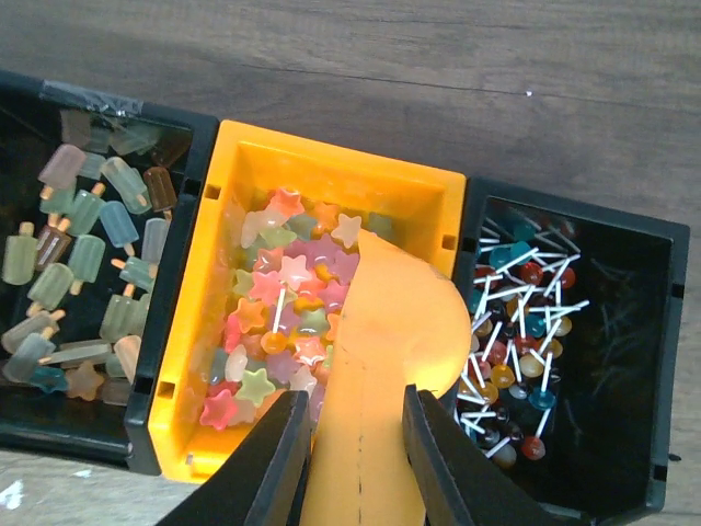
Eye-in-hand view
Input: Which one is deeper in the image, the orange bin or the scoop?
Output: orange bin
Input: Tell me how long the pink ice-lolly-shaped sweet seen at (61, 169) is, end to end. (Unit: meters) Leave out the unit.
Output: 0.036
Input: Depth estimate for the pink ice-lolly-shaped sweet seen at (61, 169), please. (Unit: meters) Leave out the unit.
Output: 0.240
